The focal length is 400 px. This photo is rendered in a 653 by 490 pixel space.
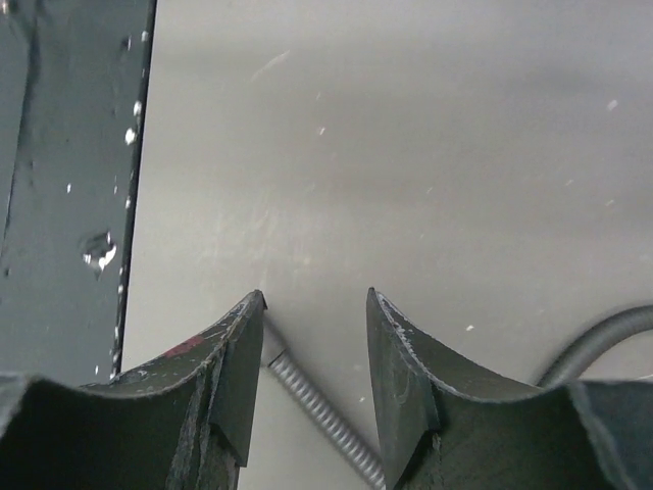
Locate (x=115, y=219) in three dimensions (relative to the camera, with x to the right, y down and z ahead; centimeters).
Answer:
(-11.6, -1.6, 21.9)

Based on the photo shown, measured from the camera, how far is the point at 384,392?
10.7 cm

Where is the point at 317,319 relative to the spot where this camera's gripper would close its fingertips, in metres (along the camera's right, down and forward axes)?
(-0.001, 0.019, 0.073)

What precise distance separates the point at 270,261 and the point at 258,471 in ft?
0.37

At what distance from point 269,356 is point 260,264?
5.0 centimetres

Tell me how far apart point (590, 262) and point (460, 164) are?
0.319 ft

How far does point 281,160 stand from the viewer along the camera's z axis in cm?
23.1

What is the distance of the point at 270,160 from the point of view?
23.1cm

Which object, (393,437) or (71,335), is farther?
(71,335)

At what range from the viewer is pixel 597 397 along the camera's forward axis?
0.03 m

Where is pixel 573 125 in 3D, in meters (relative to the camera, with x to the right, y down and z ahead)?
(0.154, -0.077, 0.246)

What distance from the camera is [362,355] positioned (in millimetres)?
222

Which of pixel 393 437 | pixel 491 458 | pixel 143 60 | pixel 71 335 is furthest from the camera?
pixel 143 60

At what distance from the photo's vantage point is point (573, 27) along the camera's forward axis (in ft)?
0.83

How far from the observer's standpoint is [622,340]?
225mm

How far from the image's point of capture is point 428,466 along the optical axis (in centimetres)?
6.8

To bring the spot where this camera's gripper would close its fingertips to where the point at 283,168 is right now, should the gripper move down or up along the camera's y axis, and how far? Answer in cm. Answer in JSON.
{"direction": "up", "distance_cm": 6.6}

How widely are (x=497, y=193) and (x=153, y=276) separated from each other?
0.20 meters

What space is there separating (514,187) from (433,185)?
1.98 inches

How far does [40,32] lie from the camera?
8.87 inches

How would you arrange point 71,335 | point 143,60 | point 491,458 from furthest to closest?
point 143,60 > point 71,335 > point 491,458

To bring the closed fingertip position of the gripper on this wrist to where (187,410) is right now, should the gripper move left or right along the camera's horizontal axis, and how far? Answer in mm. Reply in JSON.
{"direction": "left", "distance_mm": 18}

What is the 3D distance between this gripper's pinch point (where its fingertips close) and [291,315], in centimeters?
7.6

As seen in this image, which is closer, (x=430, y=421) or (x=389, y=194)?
(x=430, y=421)

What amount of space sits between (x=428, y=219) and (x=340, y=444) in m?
0.13

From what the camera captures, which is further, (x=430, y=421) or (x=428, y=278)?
(x=428, y=278)

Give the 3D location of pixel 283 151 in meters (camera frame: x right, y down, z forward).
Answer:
(-0.025, -0.056, 0.232)
